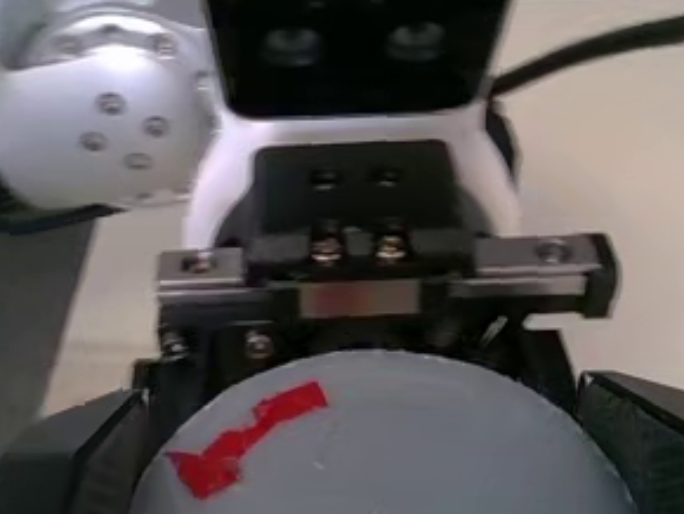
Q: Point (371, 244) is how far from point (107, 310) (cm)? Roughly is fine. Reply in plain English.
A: The straight-line distance between point (107, 310) and point (371, 244) is 26cm.
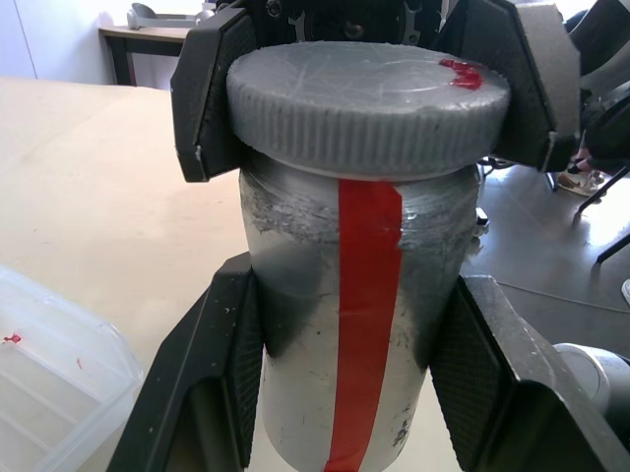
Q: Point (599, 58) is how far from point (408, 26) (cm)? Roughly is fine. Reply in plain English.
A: The straight-line distance between point (408, 26) and point (599, 58) is 23cm.
